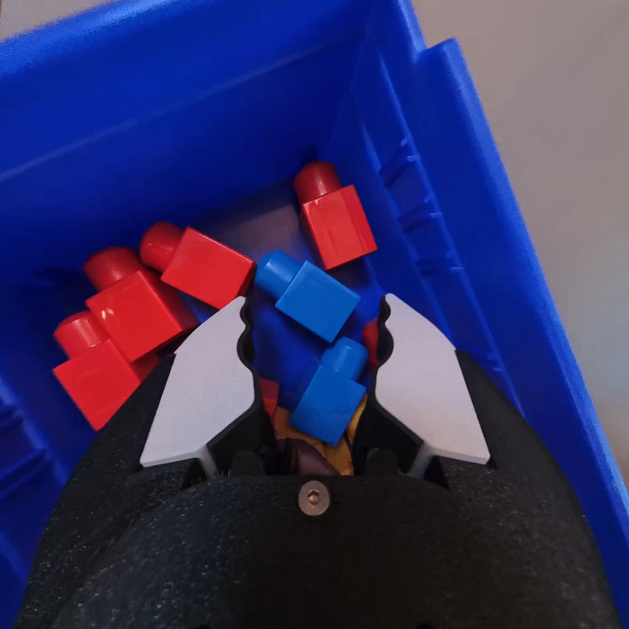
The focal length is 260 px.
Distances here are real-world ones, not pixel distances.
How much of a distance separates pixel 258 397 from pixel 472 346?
0.326 ft

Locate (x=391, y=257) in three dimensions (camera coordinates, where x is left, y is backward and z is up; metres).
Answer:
(-0.044, -0.149, 0.032)

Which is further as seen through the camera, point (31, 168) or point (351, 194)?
point (351, 194)

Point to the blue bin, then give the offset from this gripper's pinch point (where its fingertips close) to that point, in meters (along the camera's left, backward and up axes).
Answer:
[442, 204], offset (-0.048, 0.045, 0.033)

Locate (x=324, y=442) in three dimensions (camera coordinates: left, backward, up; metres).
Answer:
(-0.006, -0.161, -0.078)

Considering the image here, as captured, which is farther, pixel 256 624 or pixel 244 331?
pixel 244 331

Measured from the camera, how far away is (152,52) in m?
0.07

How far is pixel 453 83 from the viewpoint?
76 mm

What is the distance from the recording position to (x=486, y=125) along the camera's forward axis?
7.7cm

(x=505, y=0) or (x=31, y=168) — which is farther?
(x=505, y=0)

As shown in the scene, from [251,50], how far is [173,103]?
0.03 m

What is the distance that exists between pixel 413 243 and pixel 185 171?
4.38 inches

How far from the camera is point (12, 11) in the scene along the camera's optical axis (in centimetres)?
14.7

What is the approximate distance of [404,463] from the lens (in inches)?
2.68

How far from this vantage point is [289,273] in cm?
14.3

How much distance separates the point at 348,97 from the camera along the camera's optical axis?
0.396 feet

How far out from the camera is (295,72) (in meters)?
0.10

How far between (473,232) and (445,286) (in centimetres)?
3.0
